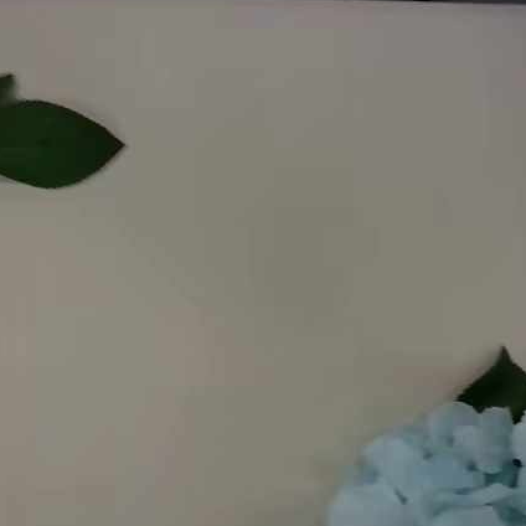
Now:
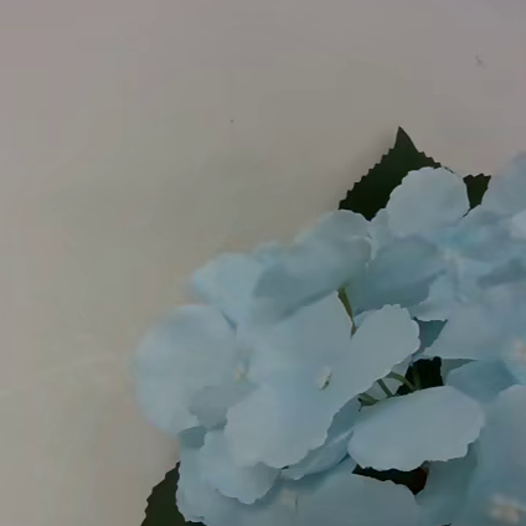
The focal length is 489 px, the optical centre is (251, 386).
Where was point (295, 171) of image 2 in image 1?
[429, 369]
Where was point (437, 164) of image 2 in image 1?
[525, 374]
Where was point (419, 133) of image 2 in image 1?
[515, 349]
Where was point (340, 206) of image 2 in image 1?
[460, 399]
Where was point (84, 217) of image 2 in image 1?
[281, 387]
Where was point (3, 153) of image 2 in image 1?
[229, 335]
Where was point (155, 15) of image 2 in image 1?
[344, 247]
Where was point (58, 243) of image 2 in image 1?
[261, 404]
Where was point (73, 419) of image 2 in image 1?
out of view
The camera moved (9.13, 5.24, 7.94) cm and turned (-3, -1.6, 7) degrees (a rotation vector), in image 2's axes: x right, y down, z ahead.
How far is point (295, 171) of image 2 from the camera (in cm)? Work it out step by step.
Same point in image 1: (429, 369)
Lens distortion: small
Corrected for the turn = (429, 369) rotated by (3, 1.6, -7) degrees = (440, 320)
Shift in y = 320 - 171 = 149 px
Pixels from centre = 320 - 386 = -66 px
Depth = (focal length * move down - pixels from centre * move ahead) / shift = (489 * 5.24 - (-66) * 7.94) / 149 = (2562.36 - (-524.04)) / 149 = 3086.4 / 149 = 20.7 cm
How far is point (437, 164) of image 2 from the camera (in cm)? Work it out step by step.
Same point in image 1: (525, 374)
Lens distortion: small
Corrected for the turn = (525, 374) rotated by (3, 1.6, -7) degrees = (539, 313)
Shift in y = 313 - 164 = 149 px
Pixels from centre = 313 - 386 = -73 px
Depth = (focal length * move down - pixels from centre * move ahead) / shift = (489 * 5.24 - (-73) * 7.94) / 149 = (2562.36 - (-579.62)) / 149 = 3141.98 / 149 = 21.1 cm
